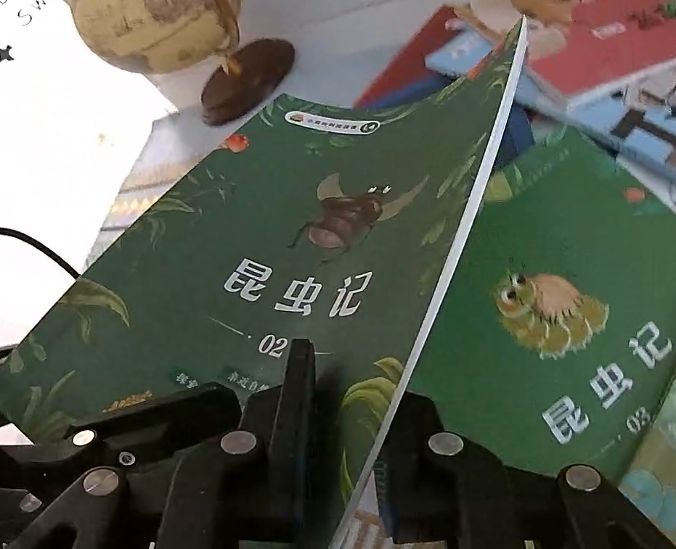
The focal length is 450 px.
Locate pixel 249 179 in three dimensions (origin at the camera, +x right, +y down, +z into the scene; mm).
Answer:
(-43, -45, 209)

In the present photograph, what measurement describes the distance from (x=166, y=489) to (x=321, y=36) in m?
0.510

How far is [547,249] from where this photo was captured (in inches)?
7.90

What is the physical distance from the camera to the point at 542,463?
0.537ft

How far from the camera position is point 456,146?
14.8 centimetres

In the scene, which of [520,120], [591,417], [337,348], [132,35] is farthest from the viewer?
[132,35]

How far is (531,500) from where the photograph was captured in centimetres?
6.9

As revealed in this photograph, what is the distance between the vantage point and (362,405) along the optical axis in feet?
0.338

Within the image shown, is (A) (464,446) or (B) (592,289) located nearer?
(A) (464,446)

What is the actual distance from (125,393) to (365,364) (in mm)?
89

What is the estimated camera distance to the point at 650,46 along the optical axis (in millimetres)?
208

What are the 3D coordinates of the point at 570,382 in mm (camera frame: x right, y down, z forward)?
(100, 48, 172)

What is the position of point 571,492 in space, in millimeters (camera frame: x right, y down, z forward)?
(42, 40, 67)

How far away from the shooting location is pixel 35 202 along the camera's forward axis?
146.1 centimetres

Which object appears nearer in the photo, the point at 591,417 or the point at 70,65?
the point at 591,417

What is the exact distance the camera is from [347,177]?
193 mm

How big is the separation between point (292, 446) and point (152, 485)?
29 millimetres

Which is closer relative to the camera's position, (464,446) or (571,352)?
(464,446)

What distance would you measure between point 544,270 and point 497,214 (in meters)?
0.041

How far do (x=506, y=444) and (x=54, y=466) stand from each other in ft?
0.556

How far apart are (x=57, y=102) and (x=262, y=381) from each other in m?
1.889

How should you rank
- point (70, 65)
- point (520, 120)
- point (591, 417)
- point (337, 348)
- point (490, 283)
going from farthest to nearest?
point (70, 65) → point (520, 120) → point (490, 283) → point (591, 417) → point (337, 348)

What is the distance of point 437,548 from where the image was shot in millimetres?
191
